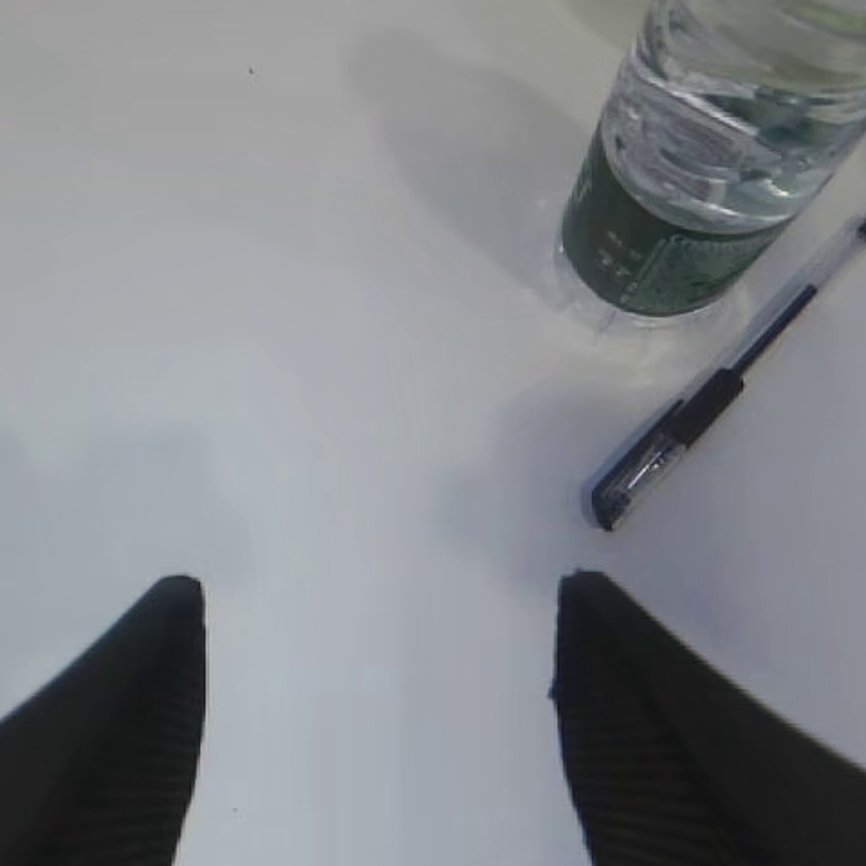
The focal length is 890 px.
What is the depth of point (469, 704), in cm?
27.6
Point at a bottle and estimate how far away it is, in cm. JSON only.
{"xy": [724, 163], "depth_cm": 20.7}
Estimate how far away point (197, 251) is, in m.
0.322
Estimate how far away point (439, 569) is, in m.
0.288
